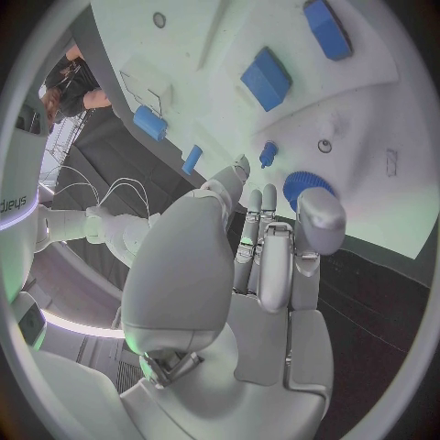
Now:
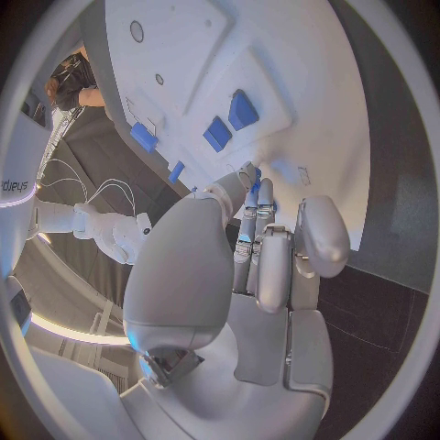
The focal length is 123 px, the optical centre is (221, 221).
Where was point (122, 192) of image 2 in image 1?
[134, 190]
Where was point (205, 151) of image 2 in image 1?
[233, 124]
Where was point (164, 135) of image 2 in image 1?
[174, 114]
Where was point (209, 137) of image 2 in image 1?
[253, 84]
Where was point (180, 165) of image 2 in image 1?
[196, 151]
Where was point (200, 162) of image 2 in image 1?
[224, 143]
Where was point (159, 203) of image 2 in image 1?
[175, 197]
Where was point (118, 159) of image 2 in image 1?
[131, 157]
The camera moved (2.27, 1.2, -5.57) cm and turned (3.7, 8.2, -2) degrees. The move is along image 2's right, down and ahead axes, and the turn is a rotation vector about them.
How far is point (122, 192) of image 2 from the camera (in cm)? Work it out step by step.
Same point in image 1: (134, 190)
Lens distortion: too large to triangulate
Depth ≈ 94.8 cm
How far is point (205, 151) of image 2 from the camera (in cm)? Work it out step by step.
Same point in image 1: (233, 124)
Lens distortion: too large to triangulate
Depth ≈ 17.4 cm
